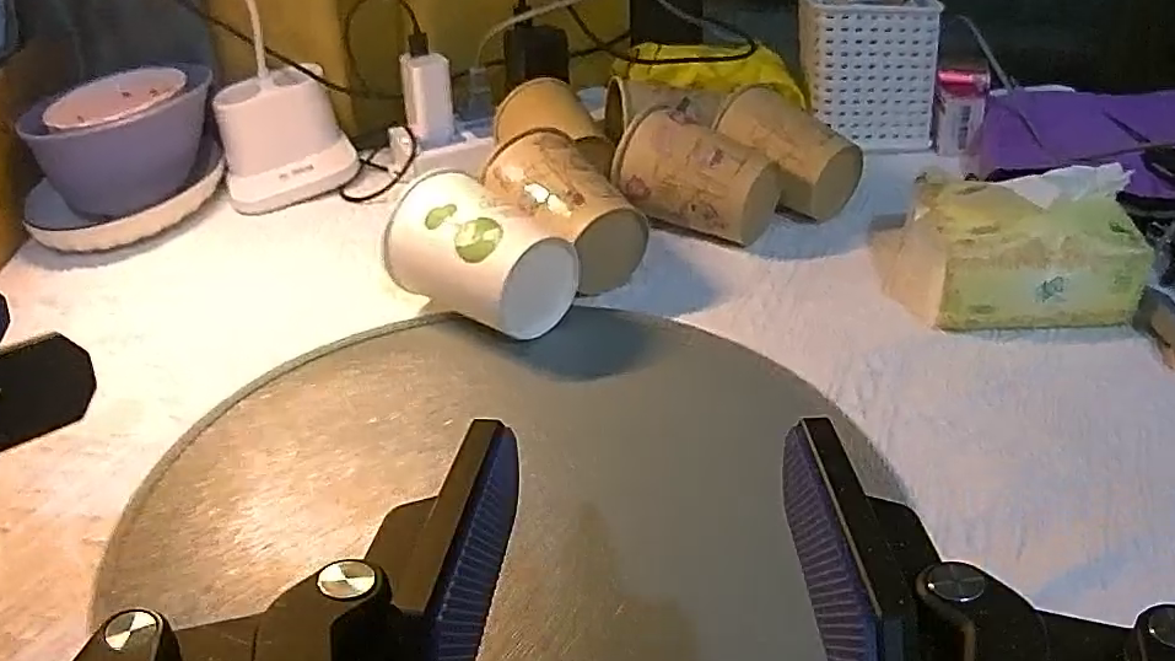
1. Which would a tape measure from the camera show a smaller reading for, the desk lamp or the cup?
The cup
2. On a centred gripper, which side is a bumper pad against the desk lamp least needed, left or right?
Right
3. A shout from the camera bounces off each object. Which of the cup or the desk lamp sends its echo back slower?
The desk lamp
